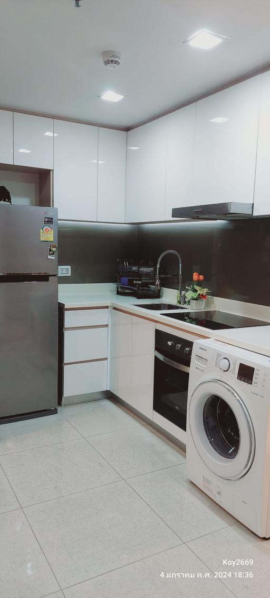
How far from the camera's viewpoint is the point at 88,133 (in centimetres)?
370

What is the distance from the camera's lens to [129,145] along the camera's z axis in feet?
12.7

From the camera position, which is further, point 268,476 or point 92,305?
point 92,305

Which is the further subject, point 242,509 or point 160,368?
point 160,368

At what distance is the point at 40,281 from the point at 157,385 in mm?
1153

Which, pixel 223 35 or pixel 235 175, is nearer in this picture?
pixel 223 35

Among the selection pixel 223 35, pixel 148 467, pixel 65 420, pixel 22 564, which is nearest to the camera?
pixel 22 564

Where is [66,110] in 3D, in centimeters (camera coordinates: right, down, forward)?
(-55, -151, 339)

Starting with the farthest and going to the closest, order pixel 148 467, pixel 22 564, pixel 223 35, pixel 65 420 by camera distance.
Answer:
pixel 65 420 > pixel 148 467 > pixel 223 35 > pixel 22 564

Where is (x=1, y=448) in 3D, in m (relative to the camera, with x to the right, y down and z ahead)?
(-0.87, 0.98, 2.77)

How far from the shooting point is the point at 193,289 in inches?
133

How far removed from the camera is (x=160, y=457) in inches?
106

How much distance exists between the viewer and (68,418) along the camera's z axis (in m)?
3.28

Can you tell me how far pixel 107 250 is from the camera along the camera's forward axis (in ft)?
13.8

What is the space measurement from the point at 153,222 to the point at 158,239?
1.44ft

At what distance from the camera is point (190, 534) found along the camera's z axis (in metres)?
1.99

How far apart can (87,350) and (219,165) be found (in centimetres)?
176

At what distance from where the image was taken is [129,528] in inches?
79.8

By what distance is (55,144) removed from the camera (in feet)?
11.7

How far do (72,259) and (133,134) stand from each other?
1264 millimetres

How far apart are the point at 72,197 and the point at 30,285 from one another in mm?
988

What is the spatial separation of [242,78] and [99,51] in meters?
0.88

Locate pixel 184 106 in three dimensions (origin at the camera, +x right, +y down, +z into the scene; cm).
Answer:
(37, -141, 311)
